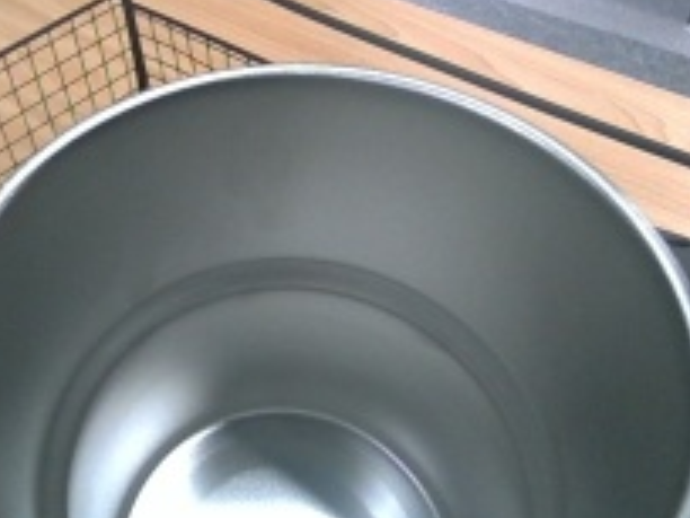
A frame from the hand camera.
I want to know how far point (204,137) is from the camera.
The photo places point (204,137) at a depth of 9.6 centimetres.
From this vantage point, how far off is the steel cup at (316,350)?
The camera sees the steel cup at (316,350) at a depth of 12.0 centimetres.
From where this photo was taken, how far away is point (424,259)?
From the viewpoint of this photo, point (424,259) is 10.7 centimetres away.
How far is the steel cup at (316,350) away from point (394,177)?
The distance from the steel cup at (316,350) to point (394,177) is 3.4 centimetres.
